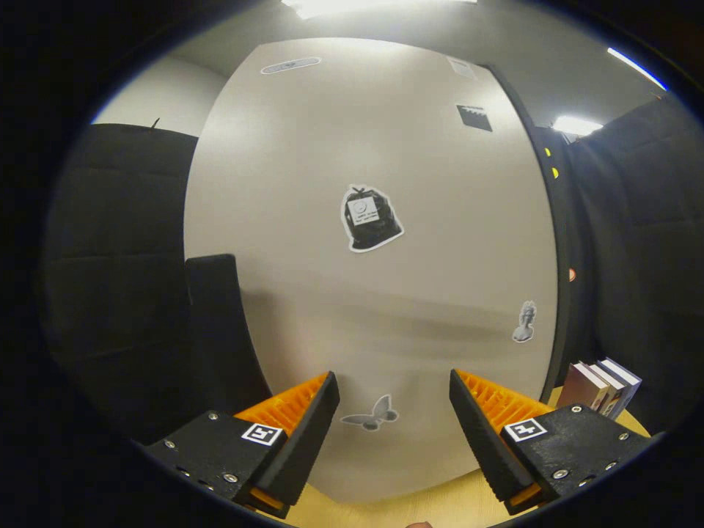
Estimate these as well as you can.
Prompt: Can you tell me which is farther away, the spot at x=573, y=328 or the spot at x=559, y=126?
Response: the spot at x=559, y=126

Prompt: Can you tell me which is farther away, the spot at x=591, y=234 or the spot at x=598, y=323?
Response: the spot at x=591, y=234

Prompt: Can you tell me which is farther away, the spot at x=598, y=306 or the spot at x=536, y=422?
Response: the spot at x=598, y=306

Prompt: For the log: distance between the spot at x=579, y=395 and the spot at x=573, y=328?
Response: approx. 62.0 cm

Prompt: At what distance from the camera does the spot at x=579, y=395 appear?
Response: approx. 25.3 cm

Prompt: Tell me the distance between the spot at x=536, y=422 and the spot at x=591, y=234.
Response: approx. 118.9 cm

